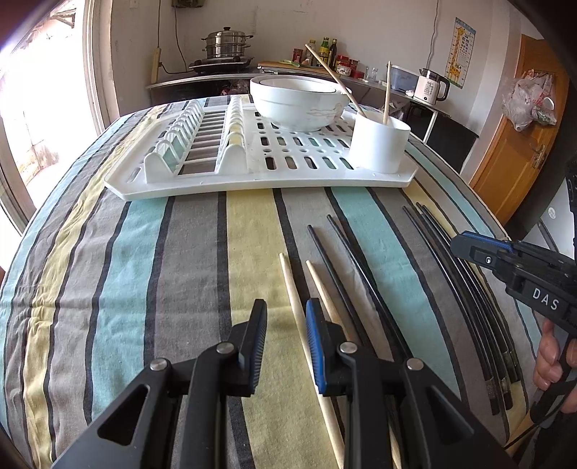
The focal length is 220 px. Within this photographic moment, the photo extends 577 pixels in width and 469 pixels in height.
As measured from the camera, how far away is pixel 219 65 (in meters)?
0.828

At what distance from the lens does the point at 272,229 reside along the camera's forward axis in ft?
0.576

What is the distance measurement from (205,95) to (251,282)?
4.521 feet

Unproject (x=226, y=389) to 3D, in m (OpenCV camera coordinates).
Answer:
(-0.020, 0.048, 0.062)

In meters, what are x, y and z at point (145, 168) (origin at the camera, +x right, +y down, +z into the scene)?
(-0.136, -0.077, 0.174)

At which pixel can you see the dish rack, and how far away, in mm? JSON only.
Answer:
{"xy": [252, 177], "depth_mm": 200}

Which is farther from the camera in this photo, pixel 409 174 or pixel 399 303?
pixel 409 174

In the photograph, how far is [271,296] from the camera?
0.139 meters

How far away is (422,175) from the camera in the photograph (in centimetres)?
27.9

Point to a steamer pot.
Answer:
(227,45)

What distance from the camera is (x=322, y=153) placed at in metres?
0.256

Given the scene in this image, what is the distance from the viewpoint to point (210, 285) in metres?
0.139

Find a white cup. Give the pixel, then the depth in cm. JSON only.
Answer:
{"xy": [379, 144], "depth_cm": 20.9}

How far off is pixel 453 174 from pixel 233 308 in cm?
43.2

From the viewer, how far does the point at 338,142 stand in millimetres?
286

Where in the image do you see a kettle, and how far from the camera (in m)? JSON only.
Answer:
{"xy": [431, 87], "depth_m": 0.817}

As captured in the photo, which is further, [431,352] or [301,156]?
[301,156]

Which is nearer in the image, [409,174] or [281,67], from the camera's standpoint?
[409,174]

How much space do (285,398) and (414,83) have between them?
5.511 feet

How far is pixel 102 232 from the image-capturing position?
0.512 feet

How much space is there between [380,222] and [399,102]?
1.513m
